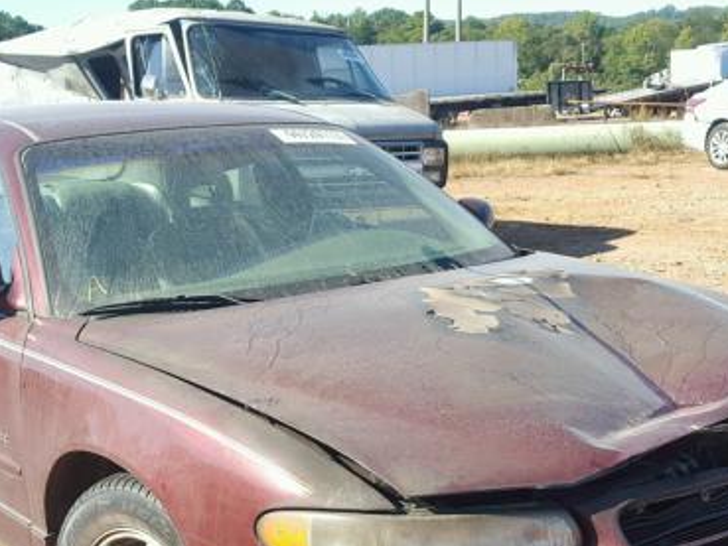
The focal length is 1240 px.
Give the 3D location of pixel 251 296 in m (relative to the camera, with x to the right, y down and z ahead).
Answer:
(-0.32, 0.07, 3.48)

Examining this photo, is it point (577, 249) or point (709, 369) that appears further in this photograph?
point (577, 249)

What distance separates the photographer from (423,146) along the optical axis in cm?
1074

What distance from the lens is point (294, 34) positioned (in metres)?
11.4

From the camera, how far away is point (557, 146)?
19709mm

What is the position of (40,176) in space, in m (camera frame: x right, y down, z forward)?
(-0.98, -0.29, 3.73)

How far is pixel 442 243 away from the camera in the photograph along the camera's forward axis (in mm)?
4044

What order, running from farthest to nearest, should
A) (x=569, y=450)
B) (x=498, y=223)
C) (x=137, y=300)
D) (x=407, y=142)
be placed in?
(x=498, y=223)
(x=407, y=142)
(x=137, y=300)
(x=569, y=450)

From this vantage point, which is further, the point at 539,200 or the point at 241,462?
the point at 539,200

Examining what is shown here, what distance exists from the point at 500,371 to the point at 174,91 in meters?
8.27

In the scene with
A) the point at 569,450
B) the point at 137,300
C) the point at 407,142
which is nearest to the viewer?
the point at 569,450

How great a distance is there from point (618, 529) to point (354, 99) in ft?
29.1

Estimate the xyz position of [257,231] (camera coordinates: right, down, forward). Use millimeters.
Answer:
(-325, -126, 3785)

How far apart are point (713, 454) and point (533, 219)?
425 inches

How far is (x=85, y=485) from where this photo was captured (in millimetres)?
3245

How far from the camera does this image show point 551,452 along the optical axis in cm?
255

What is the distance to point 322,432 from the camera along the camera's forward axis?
2625 millimetres

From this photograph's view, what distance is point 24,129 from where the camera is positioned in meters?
3.97

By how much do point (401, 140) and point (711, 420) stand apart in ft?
26.3

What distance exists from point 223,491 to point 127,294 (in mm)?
988

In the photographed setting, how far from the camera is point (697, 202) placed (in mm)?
13910

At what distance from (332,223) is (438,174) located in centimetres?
706

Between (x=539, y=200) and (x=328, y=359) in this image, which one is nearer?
(x=328, y=359)
